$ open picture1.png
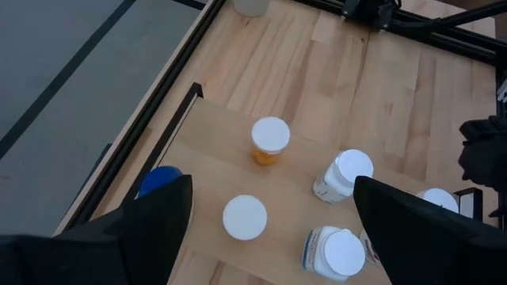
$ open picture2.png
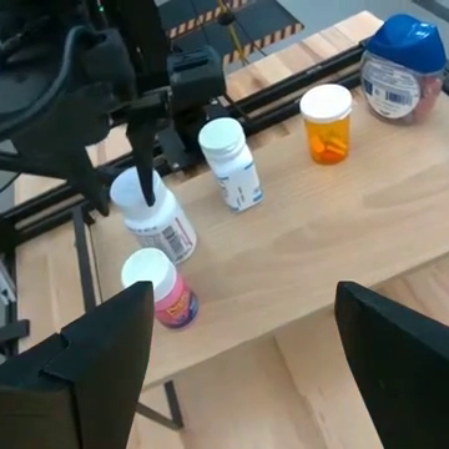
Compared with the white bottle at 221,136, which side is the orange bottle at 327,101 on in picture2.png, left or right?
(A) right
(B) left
(A) right
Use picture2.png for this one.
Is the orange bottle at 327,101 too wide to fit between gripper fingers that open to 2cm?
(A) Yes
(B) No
(A) Yes
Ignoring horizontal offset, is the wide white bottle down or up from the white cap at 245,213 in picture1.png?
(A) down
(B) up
(B) up
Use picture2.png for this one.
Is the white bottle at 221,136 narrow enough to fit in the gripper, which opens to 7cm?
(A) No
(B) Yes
(B) Yes
